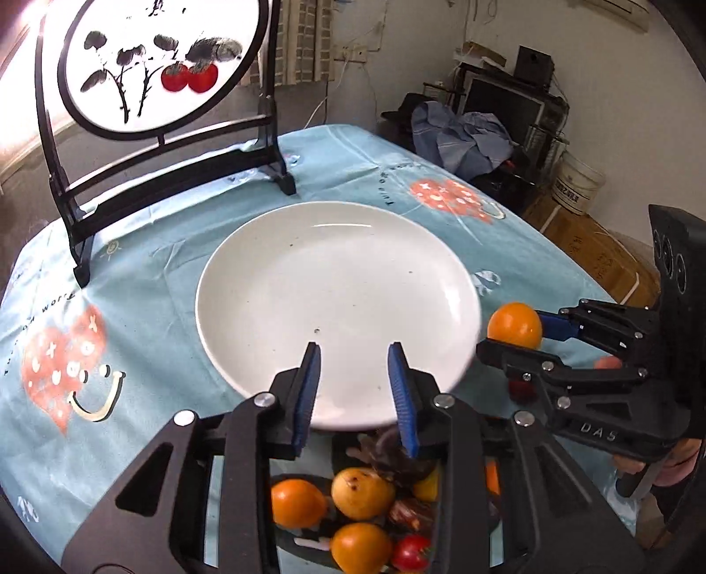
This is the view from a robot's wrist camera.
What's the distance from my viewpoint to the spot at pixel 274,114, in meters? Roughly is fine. about 0.34 m
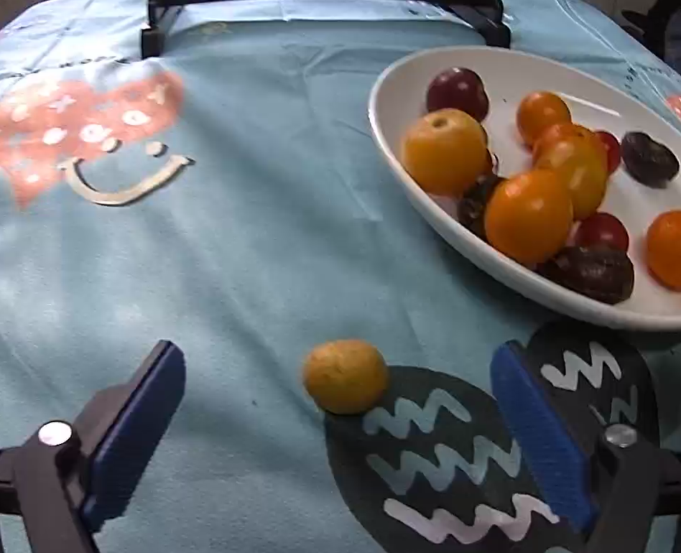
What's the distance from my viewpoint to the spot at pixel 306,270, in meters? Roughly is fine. about 0.19 m
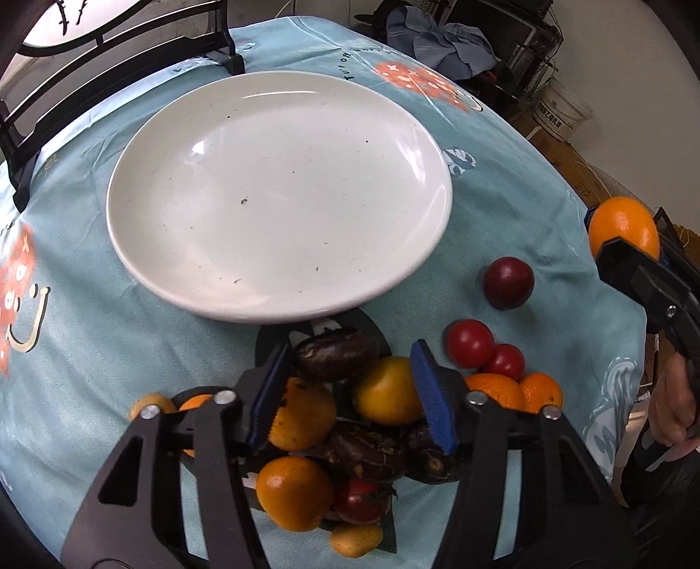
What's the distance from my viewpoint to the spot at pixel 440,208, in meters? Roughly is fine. about 0.17 m
